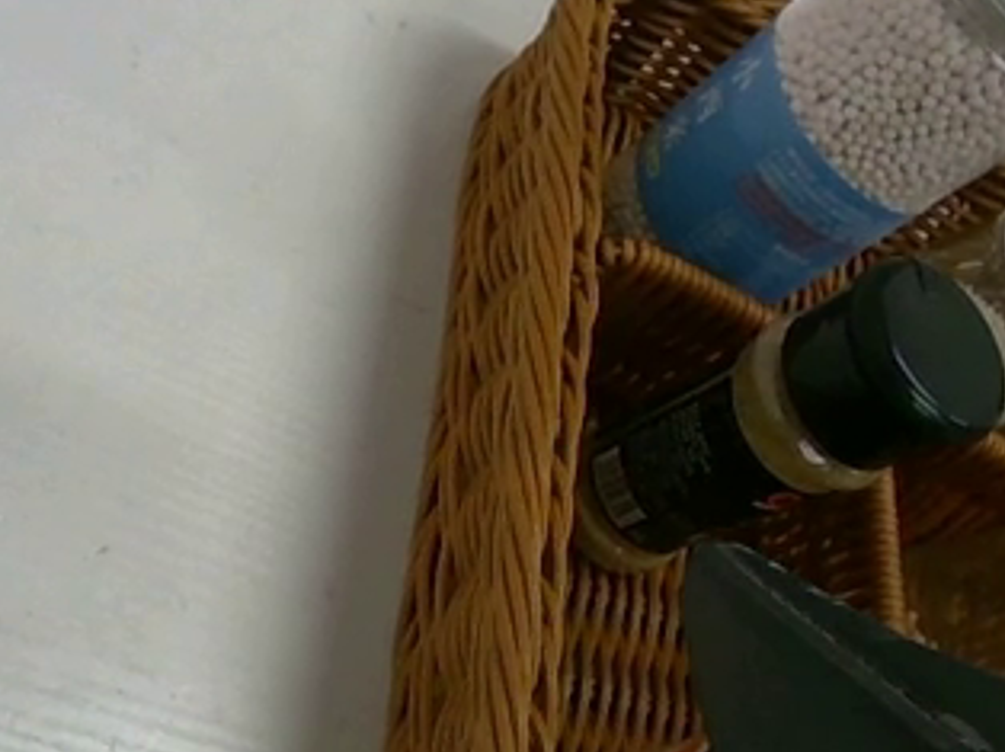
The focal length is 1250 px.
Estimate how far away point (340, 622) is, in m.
0.29
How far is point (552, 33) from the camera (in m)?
0.33
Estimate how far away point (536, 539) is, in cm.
24.7
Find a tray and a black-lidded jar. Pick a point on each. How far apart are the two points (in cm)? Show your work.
Tray: pixel (539, 667), depth ~ 23.6 cm
Black-lidded jar: pixel (900, 369), depth ~ 23.8 cm
Offset across the image ~ 9.0 cm
Depth offset = 23.8 - 23.6 = 0.2 cm
Straight-line distance = sqrt(offset across the image**2 + depth offset**2) = sqrt(9.0**2 + 0.2**2) = 9.0 cm
